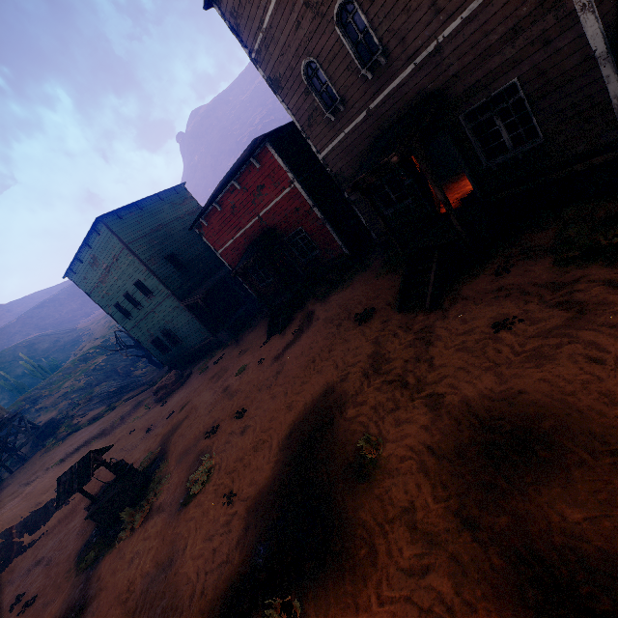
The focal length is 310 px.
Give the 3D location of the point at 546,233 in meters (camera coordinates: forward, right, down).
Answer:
(7.52, 5.77, -1.85)

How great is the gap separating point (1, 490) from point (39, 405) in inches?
712

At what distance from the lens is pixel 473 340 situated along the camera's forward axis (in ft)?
20.7

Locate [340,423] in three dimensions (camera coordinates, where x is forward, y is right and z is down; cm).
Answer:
(699, 71, 259)

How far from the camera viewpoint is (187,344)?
77.3 feet

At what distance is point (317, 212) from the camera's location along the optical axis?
14078 mm

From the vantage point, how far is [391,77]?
27.4ft

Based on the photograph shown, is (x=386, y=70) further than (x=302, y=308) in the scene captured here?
No

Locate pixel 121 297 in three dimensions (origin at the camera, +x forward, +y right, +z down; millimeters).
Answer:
(23031, -13999, -828)

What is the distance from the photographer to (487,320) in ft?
21.4

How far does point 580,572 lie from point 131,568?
9719 mm

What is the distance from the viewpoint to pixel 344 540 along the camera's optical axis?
4781 mm

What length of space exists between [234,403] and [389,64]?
1195 centimetres

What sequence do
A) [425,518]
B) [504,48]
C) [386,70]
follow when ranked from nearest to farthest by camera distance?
[425,518], [504,48], [386,70]

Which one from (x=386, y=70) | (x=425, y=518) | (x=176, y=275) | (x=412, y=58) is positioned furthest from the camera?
(x=176, y=275)

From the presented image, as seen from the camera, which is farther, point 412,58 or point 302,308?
point 302,308

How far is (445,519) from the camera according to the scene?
4.10 meters

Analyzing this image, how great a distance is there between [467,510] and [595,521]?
1284 mm

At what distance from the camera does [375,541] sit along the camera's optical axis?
14.6ft

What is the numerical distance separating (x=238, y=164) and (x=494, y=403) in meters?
14.4

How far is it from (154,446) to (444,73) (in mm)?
17753

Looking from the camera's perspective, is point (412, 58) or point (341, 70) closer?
point (412, 58)

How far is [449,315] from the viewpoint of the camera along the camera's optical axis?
295 inches
